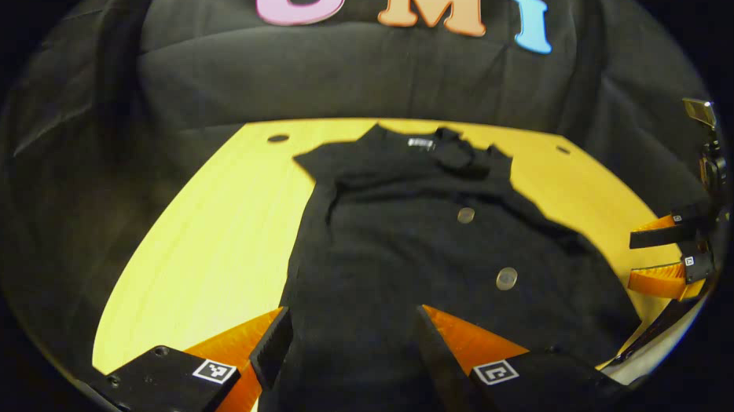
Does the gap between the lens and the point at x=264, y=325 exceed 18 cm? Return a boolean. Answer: false
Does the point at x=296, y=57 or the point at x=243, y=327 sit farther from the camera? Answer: the point at x=296, y=57
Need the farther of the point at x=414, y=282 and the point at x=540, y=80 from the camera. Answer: the point at x=540, y=80
